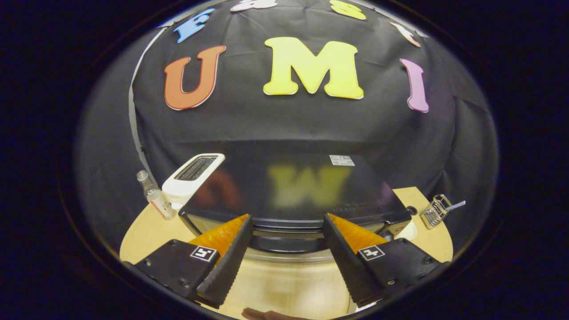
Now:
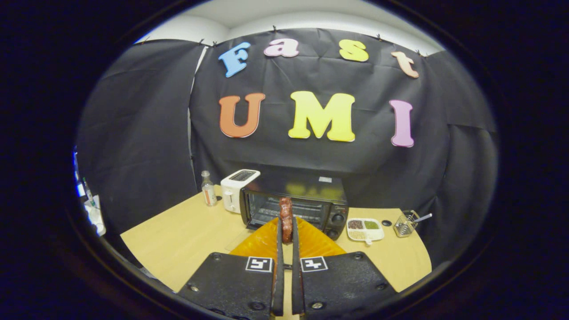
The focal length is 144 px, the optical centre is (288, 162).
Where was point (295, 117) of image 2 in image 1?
[273, 66]
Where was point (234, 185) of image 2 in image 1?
[182, 190]
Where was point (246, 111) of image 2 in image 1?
[199, 71]
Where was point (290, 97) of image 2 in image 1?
[263, 44]
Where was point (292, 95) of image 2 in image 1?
[267, 41]
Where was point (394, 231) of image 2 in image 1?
[422, 222]
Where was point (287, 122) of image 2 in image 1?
[261, 75]
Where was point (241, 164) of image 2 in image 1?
[199, 146]
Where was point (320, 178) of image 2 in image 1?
[332, 160]
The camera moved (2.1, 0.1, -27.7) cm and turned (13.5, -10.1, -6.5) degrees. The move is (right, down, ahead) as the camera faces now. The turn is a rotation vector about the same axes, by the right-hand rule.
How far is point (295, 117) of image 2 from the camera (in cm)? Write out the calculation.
Same point in image 1: (273, 66)
Lens distortion: too large to triangulate
Estimated depth ≈ 73.2 cm
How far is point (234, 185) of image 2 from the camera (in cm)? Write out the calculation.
Same point in image 1: (182, 190)
Lens distortion: too large to triangulate
Estimated depth ≈ 52.4 cm
